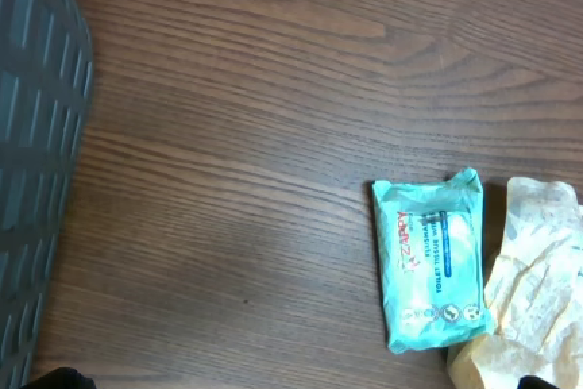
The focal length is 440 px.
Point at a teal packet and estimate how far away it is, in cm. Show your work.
Position in the image: (427, 214)
Opposite edges: (427, 183), (442, 346)
Apparent size = √((442 - 427)² + (346 - 183)²) = 164 px
Physical size ≈ 11.9 cm
Distance from the camera = focal length × physical size / apparent size = 440 × 11.9 / 164 = 31.9 cm
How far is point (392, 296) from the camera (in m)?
0.319
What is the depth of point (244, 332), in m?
0.325
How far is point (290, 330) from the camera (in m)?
0.329
